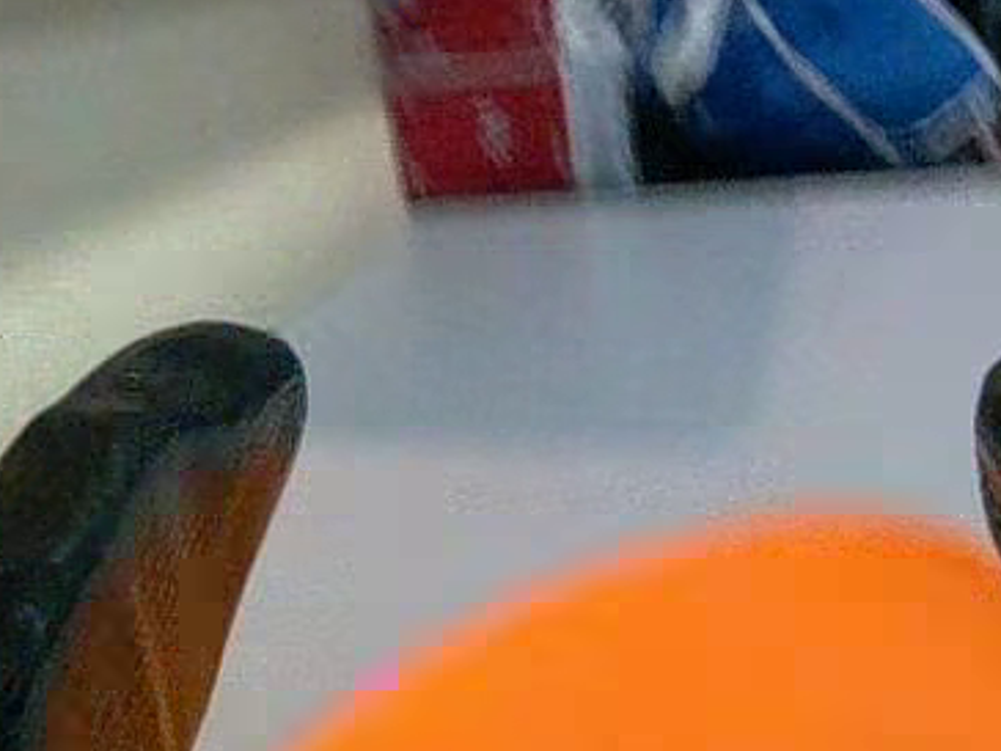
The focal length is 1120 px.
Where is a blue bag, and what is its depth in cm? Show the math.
Position in the image: (809, 48)
Endpoints: (655, 19), (943, 2)
Size in pixels = √((943 − 655)² + (19 − 2)²) = 289 px
Physical size ≈ 22.3 cm
Distance = focal length × physical size / size in pixels = 1120 × 22.3 / 289 = 86.4 cm
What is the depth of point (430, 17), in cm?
85.6
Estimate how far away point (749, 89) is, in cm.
85.8
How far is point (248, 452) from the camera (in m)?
0.088
